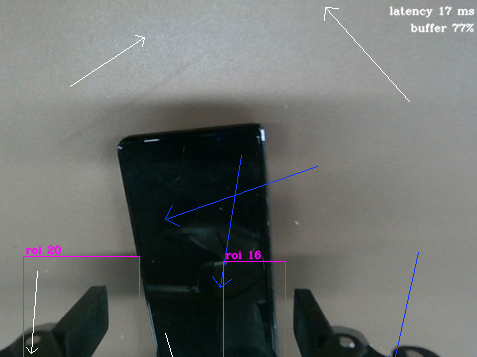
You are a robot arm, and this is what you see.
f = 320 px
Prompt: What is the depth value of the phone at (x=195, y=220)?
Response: 0.157 metres

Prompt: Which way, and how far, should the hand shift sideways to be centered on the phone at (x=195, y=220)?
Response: left by 0.004 metres

